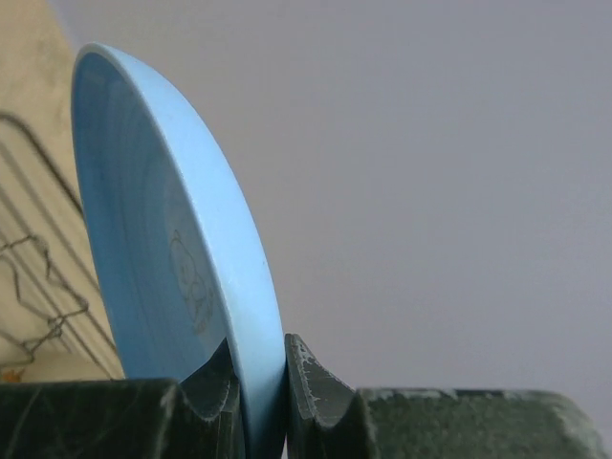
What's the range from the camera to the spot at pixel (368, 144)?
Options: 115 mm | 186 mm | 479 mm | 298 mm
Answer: 479 mm
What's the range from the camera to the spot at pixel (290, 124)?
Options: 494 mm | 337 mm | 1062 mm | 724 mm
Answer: 494 mm
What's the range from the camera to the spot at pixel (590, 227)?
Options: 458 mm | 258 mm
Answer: 458 mm
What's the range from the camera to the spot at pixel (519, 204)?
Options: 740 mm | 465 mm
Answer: 465 mm
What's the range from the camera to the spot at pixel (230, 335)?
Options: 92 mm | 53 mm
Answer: 92 mm
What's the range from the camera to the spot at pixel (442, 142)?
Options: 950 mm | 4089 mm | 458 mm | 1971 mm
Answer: 458 mm
